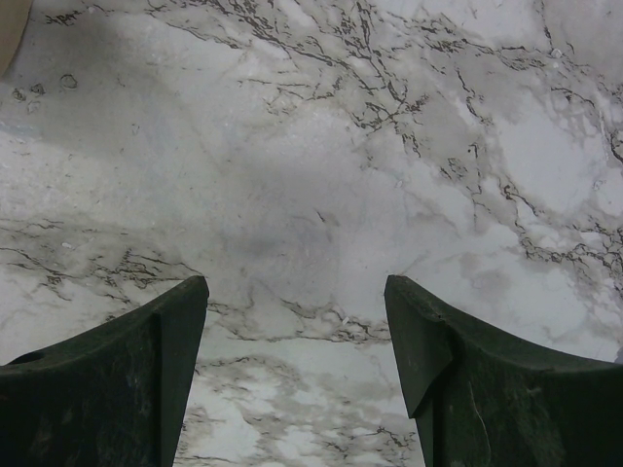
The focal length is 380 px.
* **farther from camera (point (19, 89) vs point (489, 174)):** point (489, 174)
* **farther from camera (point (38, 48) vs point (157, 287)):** point (157, 287)
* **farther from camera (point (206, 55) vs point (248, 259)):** point (248, 259)
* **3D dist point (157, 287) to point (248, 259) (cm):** 5
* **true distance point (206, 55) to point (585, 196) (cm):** 22
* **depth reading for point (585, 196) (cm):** 22
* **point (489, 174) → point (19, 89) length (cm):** 22
